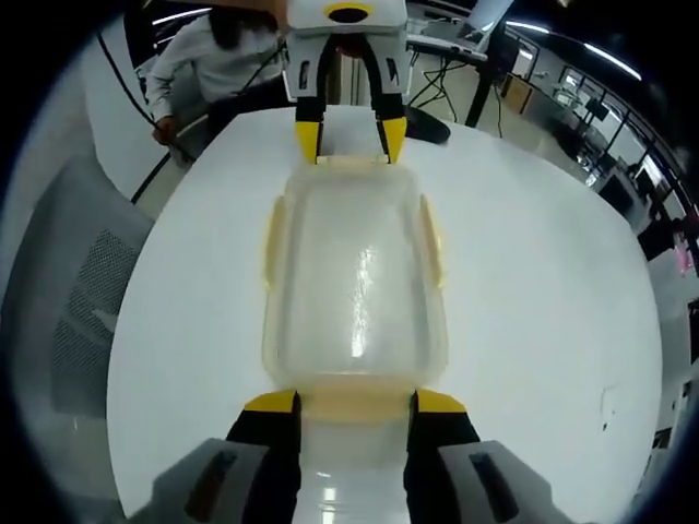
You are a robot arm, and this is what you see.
3D distance between the spot at x=426, y=168 and the spot at x=314, y=251: 179 mm
depth at the spot at x=426, y=168: 244 mm
line length the spot at x=188, y=217 to the spot at x=454, y=229: 282 mm
closer: the spot at x=188, y=217 or the spot at x=314, y=251: the spot at x=314, y=251
lens-to-spot at x=392, y=228 distance: 184 mm
real distance the spot at x=392, y=228 to the spot at x=299, y=123: 120 mm
depth at the spot at x=454, y=229: 204 mm
depth reading for the spot at x=438, y=163: 252 mm
